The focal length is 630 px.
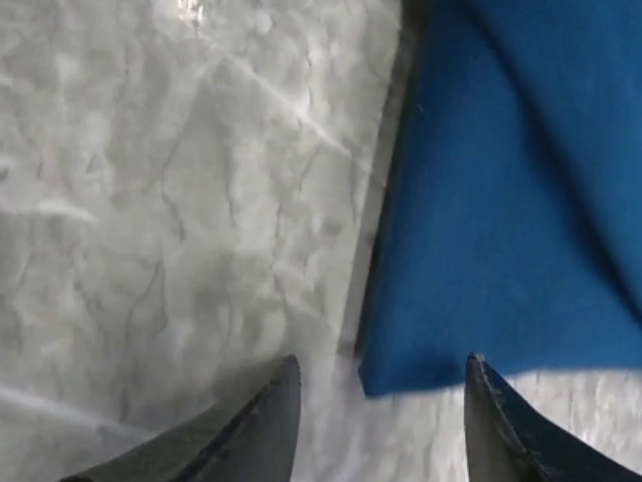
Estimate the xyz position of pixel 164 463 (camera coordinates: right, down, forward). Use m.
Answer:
(-0.021, 0.030, 0.086)

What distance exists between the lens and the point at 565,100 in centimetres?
13.9

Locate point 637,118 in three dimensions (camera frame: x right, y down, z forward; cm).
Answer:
(7.6, -3.0, 14.5)

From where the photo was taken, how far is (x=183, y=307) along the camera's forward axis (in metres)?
0.139

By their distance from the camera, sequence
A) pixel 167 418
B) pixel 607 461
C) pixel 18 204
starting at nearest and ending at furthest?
pixel 607 461 < pixel 18 204 < pixel 167 418

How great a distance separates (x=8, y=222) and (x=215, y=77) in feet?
0.154

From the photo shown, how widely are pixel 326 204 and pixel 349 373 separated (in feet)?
0.145

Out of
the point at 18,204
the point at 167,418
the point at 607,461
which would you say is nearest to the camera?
the point at 607,461

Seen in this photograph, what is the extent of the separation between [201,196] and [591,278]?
105 mm

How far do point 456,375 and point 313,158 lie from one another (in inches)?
2.73

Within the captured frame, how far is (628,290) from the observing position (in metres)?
0.166

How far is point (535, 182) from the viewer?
153 mm

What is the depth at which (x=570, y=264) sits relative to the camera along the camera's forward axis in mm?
164

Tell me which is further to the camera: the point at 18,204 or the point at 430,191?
the point at 430,191

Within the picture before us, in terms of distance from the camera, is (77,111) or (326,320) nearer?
(77,111)

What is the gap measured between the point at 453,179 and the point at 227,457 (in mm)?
83

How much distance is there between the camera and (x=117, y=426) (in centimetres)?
13.9

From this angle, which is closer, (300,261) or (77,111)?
(77,111)

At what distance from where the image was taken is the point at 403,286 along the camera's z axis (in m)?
0.150

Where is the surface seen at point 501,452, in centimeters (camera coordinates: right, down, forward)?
(2.6, 3.0, 8.7)

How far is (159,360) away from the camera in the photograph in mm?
140

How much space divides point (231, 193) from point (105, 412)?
0.176ft

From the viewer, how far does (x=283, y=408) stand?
0.430 feet
